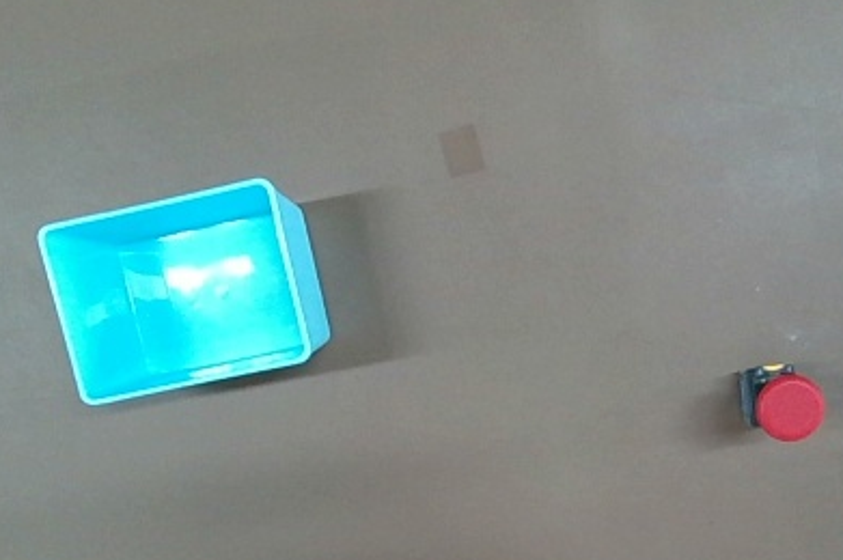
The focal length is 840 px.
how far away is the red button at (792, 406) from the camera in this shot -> I'd estimate 479 millimeters.
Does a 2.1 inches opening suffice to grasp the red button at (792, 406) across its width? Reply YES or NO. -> YES.
